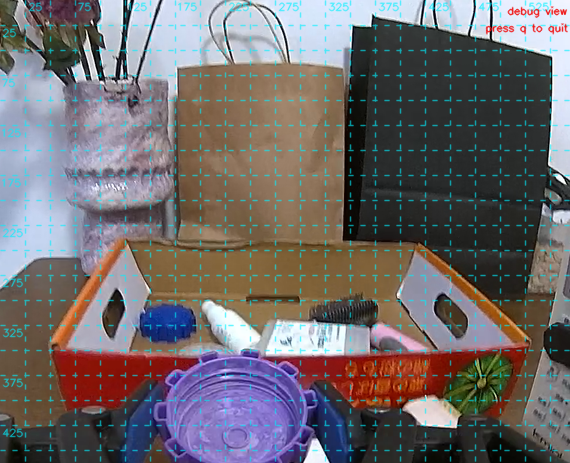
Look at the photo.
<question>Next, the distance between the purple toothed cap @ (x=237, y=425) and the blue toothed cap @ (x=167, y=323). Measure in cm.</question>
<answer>roughly 26.9 cm</answer>
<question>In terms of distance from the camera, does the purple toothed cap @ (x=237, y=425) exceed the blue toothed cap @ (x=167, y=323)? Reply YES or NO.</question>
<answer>NO</answer>
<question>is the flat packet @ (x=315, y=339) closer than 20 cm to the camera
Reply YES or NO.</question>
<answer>NO</answer>
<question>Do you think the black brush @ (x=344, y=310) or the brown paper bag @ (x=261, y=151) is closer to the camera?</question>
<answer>the black brush</answer>
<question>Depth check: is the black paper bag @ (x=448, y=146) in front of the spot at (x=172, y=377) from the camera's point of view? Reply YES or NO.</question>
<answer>NO</answer>
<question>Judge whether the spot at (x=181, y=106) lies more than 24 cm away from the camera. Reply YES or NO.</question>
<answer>YES</answer>
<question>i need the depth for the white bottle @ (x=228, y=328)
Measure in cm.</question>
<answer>roughly 36.9 cm</answer>
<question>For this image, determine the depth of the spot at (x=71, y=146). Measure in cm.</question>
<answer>roughly 45.3 cm</answer>
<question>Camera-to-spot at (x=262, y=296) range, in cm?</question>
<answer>roughly 48.6 cm</answer>
